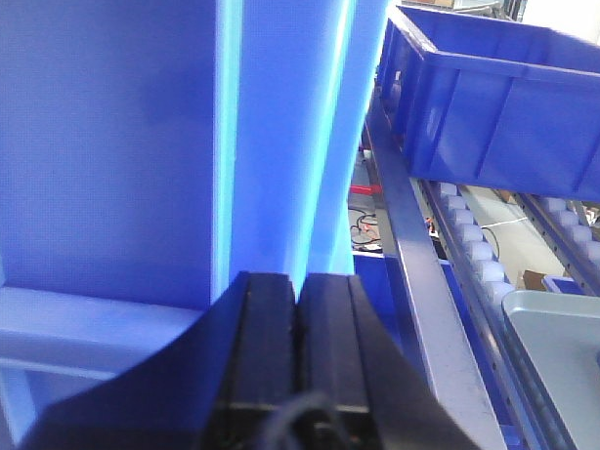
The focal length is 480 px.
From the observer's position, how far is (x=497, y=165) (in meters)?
0.61

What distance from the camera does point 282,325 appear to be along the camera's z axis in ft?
0.32

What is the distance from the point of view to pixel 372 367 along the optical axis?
83mm

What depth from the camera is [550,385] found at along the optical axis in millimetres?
384

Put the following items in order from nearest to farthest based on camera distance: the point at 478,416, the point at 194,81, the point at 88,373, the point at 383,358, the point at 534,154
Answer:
the point at 383,358 < the point at 194,81 < the point at 88,373 < the point at 478,416 < the point at 534,154

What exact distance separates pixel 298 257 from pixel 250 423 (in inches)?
2.50

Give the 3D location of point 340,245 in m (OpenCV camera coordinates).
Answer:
(0.014, 0.007, 0.169)

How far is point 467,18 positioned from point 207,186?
950 mm

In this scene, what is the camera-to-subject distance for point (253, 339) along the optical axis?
0.09m

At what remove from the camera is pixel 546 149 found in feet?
1.98

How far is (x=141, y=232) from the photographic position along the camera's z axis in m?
0.13

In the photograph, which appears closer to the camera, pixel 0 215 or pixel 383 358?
pixel 383 358

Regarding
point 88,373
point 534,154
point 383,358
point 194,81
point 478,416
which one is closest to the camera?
point 383,358

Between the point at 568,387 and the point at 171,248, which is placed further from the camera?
the point at 568,387

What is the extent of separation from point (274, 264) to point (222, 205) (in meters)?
0.02

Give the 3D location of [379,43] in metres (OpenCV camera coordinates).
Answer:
(0.020, -0.046, 0.120)

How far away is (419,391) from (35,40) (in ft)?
0.35

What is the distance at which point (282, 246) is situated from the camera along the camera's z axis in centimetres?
12.8

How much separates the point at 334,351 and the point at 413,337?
0.29 meters

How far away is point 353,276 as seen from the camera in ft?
0.38

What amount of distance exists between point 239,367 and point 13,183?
0.266ft

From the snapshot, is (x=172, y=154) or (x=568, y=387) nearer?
(x=172, y=154)

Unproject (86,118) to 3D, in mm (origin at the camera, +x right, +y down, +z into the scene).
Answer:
(-51, -25, 112)
